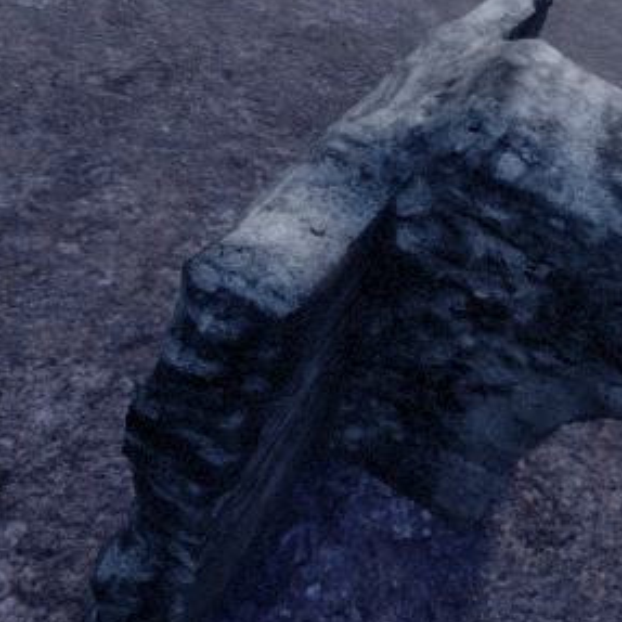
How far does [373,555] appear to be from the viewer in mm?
3183

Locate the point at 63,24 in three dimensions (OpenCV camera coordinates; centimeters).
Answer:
(-184, -218, 526)

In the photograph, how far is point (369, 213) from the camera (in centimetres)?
205

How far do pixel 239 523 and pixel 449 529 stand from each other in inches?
49.7

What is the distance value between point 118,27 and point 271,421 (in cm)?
436

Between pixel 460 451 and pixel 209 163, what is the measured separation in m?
2.59

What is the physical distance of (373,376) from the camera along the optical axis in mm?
2836

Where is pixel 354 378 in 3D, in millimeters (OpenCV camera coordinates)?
(192, 254, 2849)

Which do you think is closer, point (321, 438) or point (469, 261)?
point (469, 261)

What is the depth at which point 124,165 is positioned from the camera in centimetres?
443

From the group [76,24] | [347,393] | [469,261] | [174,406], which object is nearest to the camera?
[174,406]

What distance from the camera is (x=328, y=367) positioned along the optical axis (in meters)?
2.57

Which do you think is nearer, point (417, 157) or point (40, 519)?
point (417, 157)

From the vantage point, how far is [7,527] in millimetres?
3049

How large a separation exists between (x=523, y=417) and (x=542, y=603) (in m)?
1.06

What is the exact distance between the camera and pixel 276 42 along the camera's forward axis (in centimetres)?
566

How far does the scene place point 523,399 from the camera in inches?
101

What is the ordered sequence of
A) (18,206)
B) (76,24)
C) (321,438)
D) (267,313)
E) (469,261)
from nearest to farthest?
(267,313) → (469,261) → (321,438) → (18,206) → (76,24)

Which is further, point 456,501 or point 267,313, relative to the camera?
point 456,501

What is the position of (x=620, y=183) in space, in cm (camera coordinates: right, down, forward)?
(93, -38, 195)

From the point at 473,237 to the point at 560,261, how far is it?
28cm

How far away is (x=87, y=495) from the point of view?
3.17 metres

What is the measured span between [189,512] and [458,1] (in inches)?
252
